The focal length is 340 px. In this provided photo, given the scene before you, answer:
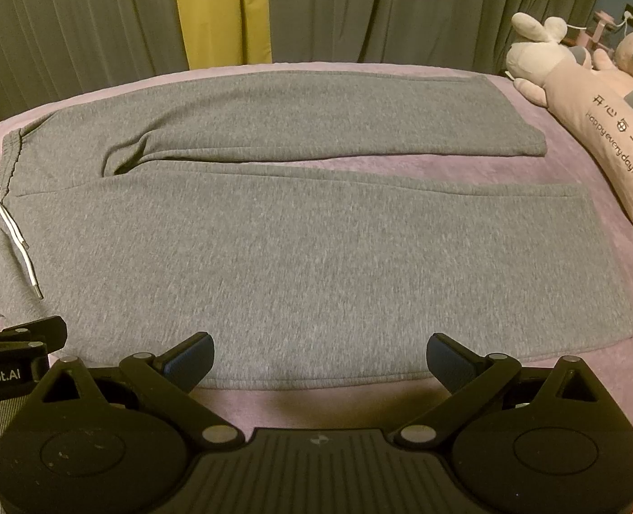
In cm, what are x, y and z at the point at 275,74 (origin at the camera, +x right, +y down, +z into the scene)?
(-6.5, -28.4, 46.2)

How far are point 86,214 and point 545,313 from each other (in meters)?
0.505

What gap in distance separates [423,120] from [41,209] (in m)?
0.523

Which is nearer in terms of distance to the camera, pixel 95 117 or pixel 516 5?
pixel 95 117

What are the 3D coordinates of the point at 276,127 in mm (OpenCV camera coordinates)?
(-51, -164, 400)

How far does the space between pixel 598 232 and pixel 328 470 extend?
1.563ft

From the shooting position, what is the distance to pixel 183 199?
0.335 metres

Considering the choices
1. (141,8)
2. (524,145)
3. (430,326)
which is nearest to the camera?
(430,326)

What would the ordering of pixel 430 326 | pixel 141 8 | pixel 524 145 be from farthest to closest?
pixel 141 8, pixel 524 145, pixel 430 326

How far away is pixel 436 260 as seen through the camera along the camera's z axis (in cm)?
30.9

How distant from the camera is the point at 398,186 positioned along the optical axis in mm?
358

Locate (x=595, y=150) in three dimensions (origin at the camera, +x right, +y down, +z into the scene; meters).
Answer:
(0.474, -0.183, 0.399)

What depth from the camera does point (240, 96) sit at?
0.421 metres

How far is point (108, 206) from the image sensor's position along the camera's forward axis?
0.319 m

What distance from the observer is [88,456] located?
0.042m

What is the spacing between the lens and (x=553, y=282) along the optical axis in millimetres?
297

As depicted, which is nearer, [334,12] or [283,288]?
[283,288]

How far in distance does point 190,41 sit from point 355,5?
0.593m

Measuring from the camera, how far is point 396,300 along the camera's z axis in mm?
287

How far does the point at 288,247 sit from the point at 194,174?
13.9cm

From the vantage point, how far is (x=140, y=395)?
2.71 inches

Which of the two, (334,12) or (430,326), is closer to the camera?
(430,326)

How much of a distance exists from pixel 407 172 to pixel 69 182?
0.424 m
